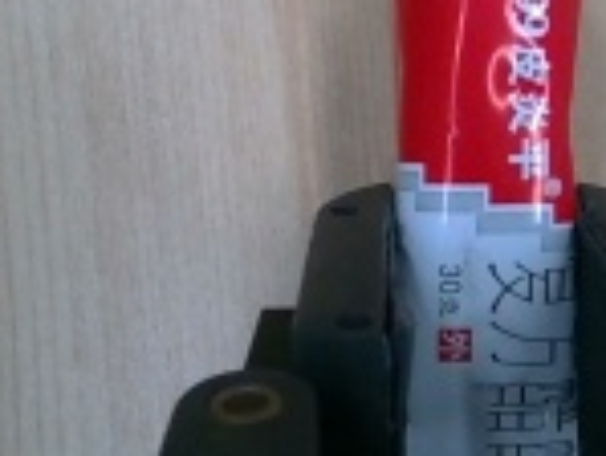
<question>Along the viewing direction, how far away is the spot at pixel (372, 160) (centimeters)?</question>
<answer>It's about 11.7 cm away.</answer>
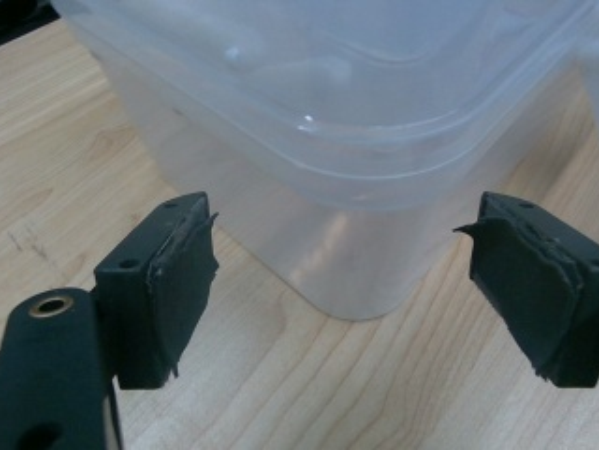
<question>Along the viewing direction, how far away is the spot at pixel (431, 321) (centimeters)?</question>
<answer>It's about 17.9 cm away.</answer>
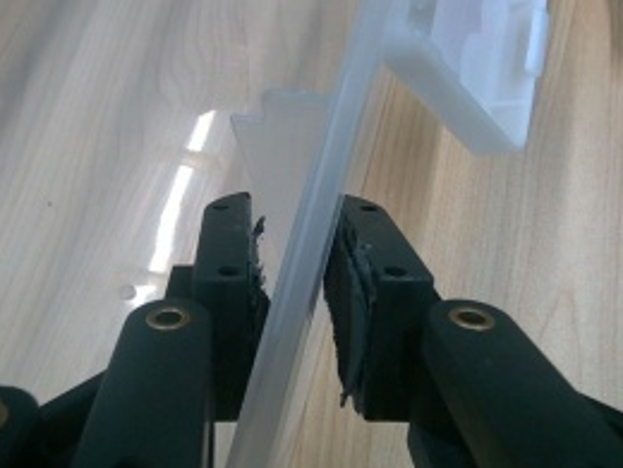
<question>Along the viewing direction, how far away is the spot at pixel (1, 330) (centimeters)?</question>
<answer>It's about 17.7 cm away.</answer>
